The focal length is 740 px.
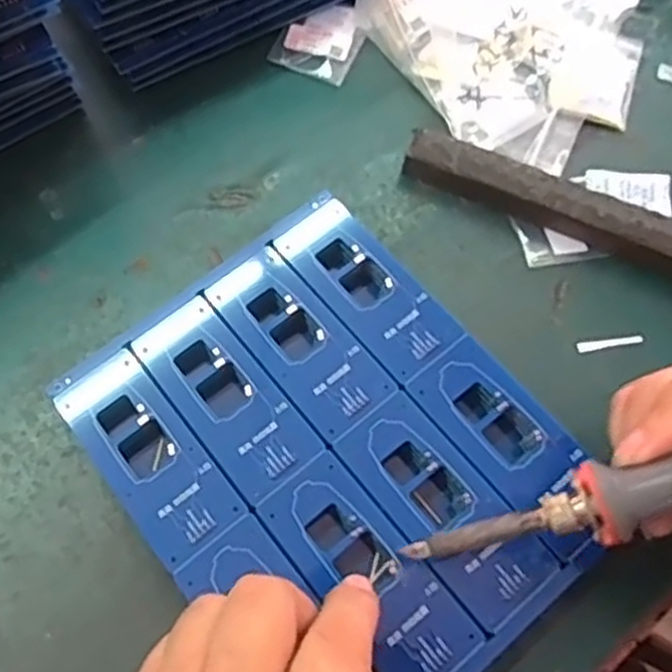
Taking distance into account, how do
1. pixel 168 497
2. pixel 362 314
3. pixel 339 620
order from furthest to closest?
pixel 362 314 > pixel 168 497 > pixel 339 620

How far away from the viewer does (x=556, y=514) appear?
276mm

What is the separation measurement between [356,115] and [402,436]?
18.3cm

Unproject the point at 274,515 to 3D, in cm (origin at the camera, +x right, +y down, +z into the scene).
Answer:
(-2.6, 7.2, 30.4)

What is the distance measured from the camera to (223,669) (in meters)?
0.23

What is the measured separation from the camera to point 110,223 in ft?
1.19

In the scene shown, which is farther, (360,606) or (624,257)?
(624,257)

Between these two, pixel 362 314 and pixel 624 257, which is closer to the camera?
pixel 362 314

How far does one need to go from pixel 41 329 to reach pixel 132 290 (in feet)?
0.15

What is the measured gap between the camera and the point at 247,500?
30.5 cm

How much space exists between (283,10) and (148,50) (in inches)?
3.40

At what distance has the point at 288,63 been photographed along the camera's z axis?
409mm

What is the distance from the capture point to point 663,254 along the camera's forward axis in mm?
370

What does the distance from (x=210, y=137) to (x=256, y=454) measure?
17.8 cm

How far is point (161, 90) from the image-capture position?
39.6cm

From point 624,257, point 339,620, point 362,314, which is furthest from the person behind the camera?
point 624,257

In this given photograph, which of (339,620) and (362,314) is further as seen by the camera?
(362,314)

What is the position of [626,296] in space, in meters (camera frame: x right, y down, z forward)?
(0.136, -0.020, 0.376)

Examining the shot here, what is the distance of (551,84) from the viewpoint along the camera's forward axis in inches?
16.04

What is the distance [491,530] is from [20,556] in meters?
0.19

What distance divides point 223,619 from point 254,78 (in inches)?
11.25

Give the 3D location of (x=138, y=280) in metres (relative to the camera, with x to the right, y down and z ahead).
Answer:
(-0.099, -0.028, 0.355)

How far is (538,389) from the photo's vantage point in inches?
13.93
